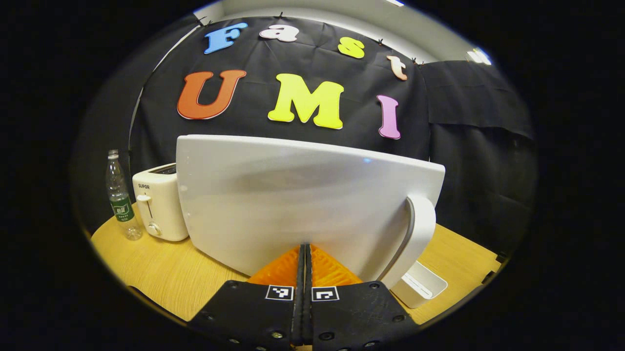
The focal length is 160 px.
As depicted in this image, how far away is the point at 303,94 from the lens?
1.994 ft

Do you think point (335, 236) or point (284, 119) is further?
point (284, 119)

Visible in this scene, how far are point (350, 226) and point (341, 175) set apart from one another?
54 mm

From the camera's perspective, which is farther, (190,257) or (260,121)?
(260,121)

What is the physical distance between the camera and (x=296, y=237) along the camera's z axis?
0.144 meters

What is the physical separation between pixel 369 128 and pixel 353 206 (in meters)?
0.677

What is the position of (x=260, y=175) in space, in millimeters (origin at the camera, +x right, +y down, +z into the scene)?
(-43, -2, 135)

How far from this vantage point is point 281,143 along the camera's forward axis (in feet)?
0.409

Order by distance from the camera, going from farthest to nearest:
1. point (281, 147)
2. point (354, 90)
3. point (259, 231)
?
point (354, 90) > point (259, 231) > point (281, 147)

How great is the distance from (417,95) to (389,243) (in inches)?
43.97

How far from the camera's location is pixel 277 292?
63 millimetres

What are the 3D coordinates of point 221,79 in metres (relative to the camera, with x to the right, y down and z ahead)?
(-0.383, -0.493, 0.466)

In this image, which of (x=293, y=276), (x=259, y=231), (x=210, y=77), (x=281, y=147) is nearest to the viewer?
(x=293, y=276)

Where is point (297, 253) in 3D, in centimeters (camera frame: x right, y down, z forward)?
(-1.1, 7.7, 12.6)

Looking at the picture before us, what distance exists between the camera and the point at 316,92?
0.620 m

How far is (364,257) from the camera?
13.7 centimetres

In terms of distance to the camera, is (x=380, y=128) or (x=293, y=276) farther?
(x=380, y=128)

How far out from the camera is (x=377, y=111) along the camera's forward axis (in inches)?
26.40

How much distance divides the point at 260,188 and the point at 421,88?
4.015 feet

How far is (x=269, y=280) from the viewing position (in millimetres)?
81

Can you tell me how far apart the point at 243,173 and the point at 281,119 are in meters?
0.545

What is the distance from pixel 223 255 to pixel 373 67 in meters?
1.099

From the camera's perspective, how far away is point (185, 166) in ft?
0.510
